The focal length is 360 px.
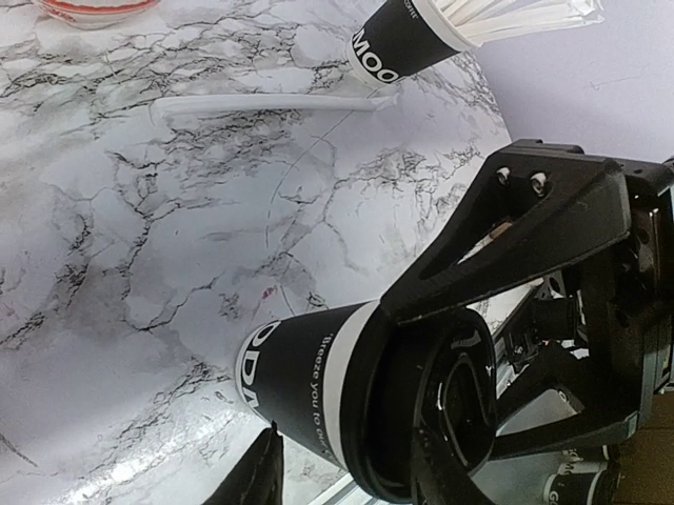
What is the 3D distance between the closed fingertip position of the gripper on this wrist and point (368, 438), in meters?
0.01

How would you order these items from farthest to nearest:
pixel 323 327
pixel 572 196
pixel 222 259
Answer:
pixel 222 259
pixel 323 327
pixel 572 196

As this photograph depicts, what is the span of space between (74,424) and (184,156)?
0.538 feet

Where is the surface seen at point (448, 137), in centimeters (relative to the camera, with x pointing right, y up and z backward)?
(12.4, 14.6, -39.5)

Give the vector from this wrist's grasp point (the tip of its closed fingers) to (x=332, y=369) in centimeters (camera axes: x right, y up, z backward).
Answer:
(-0.5, 1.6, -2.3)

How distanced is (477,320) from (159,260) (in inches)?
6.34

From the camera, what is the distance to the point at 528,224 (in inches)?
3.42

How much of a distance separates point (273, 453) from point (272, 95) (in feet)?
0.79

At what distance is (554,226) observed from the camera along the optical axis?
0.269 feet

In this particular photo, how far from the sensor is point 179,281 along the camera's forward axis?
183mm

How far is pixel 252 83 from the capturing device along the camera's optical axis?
233 mm

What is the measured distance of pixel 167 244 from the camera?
18.2 cm

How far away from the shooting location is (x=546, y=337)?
43.1 centimetres

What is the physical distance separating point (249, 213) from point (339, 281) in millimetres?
82

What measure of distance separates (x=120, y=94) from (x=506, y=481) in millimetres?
575

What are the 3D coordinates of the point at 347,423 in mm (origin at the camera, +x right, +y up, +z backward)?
(1, -51, -103)

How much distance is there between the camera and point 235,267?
8.12 inches

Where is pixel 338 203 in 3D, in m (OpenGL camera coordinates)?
(-0.004, 0.042, -0.267)

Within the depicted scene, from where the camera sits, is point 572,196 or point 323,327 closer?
point 572,196

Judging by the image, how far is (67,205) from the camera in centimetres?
14.7

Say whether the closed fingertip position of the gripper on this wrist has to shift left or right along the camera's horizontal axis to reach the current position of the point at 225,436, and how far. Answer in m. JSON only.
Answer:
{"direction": "left", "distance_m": 0.070}

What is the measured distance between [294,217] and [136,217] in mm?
105

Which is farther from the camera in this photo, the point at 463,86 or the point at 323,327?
the point at 463,86

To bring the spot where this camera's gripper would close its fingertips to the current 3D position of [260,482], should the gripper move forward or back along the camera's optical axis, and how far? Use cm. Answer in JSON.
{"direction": "back", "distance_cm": 2.4}

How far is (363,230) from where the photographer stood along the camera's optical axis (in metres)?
0.28

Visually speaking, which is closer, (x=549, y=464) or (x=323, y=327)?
(x=323, y=327)

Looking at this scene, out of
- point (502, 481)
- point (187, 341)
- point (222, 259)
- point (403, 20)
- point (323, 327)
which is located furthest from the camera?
point (502, 481)
